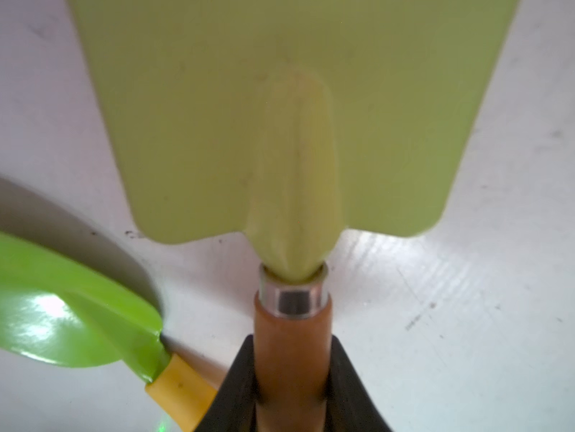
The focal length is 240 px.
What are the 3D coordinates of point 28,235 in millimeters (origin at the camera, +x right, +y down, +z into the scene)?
(-93, 7, 87)

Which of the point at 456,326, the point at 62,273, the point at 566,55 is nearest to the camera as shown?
the point at 566,55

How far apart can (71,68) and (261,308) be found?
0.077 meters

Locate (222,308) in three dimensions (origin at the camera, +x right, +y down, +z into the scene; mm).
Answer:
(-28, 37, 104)

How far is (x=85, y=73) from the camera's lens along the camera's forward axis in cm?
6.2

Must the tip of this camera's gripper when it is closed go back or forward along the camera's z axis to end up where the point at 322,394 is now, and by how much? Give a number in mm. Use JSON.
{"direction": "back", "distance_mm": 21}

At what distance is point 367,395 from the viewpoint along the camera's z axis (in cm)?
6.5

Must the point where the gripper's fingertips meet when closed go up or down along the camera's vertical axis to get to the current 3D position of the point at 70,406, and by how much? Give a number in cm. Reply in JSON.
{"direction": "down", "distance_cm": 6.1}

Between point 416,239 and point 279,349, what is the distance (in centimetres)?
5.7

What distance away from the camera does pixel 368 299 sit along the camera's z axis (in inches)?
3.89

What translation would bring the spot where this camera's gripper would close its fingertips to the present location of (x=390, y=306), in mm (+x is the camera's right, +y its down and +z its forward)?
(42, -14, 4)

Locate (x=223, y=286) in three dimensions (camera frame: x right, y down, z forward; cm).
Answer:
(-2.6, 2.6, 9.7)

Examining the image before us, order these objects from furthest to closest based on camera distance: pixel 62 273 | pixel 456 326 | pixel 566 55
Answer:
pixel 456 326 → pixel 62 273 → pixel 566 55

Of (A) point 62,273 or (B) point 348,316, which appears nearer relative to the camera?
(A) point 62,273

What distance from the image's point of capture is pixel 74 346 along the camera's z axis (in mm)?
109

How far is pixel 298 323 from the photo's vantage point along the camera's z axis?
6.5 centimetres

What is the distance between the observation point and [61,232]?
8.6cm

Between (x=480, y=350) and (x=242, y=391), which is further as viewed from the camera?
(x=480, y=350)

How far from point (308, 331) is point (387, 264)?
0.041m

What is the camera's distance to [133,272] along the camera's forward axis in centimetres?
9.6

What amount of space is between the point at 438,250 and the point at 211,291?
0.288ft

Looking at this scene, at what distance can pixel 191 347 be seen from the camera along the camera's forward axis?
0.118m

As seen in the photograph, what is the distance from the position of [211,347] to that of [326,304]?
0.250ft

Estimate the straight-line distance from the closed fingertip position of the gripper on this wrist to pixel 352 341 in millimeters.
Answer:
34

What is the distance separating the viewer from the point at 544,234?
8.0 cm

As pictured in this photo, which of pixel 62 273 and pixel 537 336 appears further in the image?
pixel 537 336

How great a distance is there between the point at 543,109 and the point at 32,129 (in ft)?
0.456
